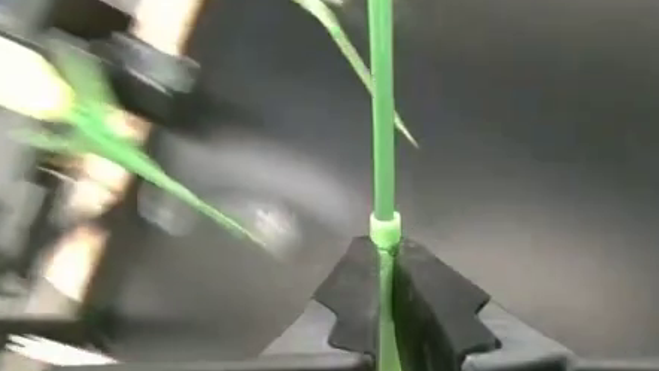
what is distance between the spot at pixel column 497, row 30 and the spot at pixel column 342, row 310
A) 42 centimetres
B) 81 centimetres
A
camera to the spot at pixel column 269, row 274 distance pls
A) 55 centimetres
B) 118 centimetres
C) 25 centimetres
A
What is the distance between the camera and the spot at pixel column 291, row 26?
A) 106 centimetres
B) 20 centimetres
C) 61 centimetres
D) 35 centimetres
C
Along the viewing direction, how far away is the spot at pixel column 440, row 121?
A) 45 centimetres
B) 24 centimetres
A
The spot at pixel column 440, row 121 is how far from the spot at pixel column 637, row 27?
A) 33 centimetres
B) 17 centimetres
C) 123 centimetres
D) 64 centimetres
B
